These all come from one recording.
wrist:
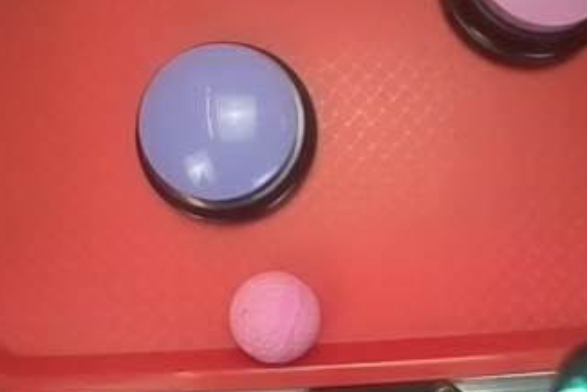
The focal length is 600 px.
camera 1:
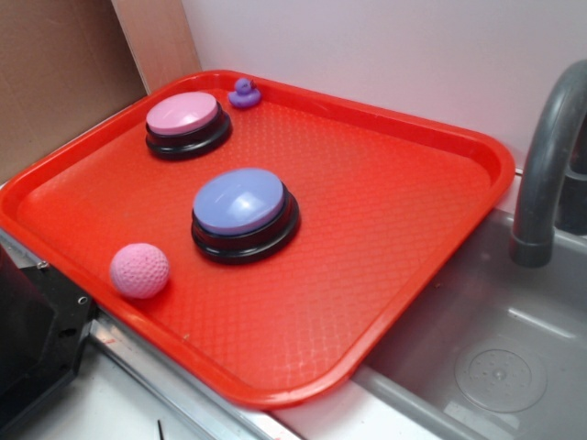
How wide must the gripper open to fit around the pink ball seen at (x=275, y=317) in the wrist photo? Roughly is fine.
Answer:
I'd estimate 39 mm.
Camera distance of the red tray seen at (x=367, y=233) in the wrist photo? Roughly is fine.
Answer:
The depth is 291 mm.
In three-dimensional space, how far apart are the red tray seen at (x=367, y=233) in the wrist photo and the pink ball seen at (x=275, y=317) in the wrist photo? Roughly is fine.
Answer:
66 mm or so.
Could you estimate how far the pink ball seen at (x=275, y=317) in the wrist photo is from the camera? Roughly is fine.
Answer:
Roughly 252 mm.
